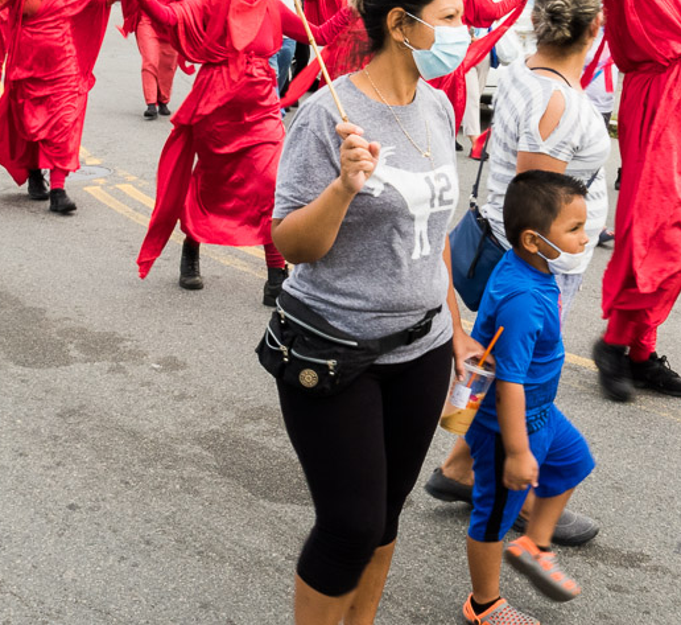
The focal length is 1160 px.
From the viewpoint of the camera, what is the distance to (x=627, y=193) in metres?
4.85

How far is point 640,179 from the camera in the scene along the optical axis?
480cm

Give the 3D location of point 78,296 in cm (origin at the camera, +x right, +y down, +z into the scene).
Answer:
(-145, -9, 649)

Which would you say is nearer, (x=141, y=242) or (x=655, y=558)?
(x=655, y=558)

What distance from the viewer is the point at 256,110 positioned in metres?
6.44

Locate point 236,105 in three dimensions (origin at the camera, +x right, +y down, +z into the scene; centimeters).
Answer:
(-57, -114, 638)

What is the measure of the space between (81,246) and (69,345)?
1927mm

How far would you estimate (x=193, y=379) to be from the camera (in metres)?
5.26

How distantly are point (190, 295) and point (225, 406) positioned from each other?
5.75ft

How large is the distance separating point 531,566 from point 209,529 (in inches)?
46.1

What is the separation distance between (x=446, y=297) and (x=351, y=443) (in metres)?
0.51

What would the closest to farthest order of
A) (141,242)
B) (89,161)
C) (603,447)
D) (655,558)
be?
(655,558) → (603,447) → (141,242) → (89,161)

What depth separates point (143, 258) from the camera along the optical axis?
655 cm

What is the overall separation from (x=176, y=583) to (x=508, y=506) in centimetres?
107

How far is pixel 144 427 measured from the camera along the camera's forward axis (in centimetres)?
473

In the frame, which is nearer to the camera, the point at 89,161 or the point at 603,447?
the point at 603,447

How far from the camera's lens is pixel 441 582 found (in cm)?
356

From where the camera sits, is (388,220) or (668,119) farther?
(668,119)

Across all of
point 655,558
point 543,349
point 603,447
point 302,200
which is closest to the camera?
point 302,200

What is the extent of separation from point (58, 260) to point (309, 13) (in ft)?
7.94

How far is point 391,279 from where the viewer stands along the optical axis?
8.62 feet

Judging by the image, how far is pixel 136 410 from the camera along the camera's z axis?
4915 millimetres

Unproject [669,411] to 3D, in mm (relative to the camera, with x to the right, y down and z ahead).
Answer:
(1392, 418, 4887)
